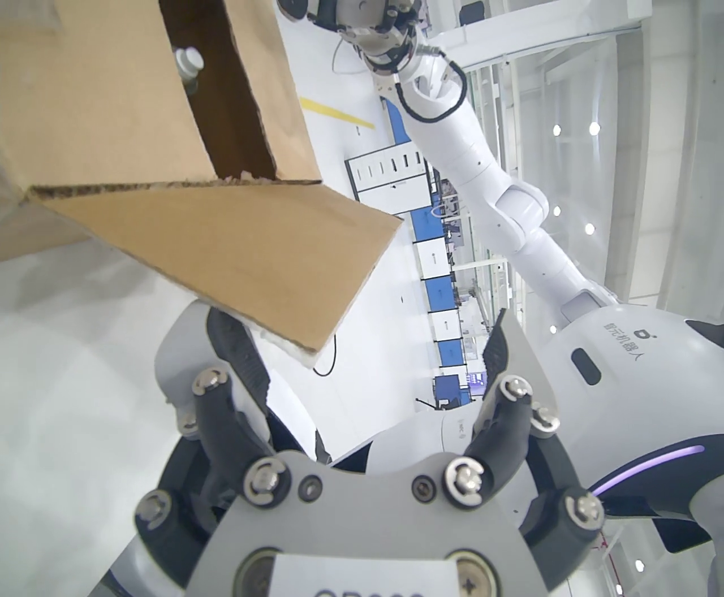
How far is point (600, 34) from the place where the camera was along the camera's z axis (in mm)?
3280

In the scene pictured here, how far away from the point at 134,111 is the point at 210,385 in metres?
0.155

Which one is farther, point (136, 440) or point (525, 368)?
point (136, 440)

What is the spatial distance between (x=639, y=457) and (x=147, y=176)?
1.534 feet

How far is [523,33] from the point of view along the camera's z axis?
3603 millimetres

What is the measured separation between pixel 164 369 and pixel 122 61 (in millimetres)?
166

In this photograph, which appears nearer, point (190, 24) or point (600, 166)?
point (190, 24)

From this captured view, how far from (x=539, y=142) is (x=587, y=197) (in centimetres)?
147.1

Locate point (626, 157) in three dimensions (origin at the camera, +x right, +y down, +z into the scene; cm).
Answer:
(447.3, -243.5, 426.3)

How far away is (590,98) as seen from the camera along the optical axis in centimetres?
434.9

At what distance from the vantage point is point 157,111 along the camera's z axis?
0.476 feet

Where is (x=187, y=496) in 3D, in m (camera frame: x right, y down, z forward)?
(-0.049, 0.054, 0.070)

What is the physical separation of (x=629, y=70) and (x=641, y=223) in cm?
242.1

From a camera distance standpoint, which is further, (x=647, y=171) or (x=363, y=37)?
(x=647, y=171)

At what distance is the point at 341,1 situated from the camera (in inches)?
10.03

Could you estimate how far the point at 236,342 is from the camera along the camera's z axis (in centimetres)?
10.0

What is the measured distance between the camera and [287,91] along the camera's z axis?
31.5 cm

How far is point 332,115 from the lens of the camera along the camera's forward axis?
2.688m

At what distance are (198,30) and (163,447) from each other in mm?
469

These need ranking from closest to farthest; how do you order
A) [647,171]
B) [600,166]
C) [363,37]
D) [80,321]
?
[80,321], [363,37], [647,171], [600,166]

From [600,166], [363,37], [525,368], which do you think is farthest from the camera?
[600,166]

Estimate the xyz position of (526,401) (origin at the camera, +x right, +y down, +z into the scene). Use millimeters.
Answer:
(47, 30, 77)

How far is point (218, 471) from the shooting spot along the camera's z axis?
6.7 cm
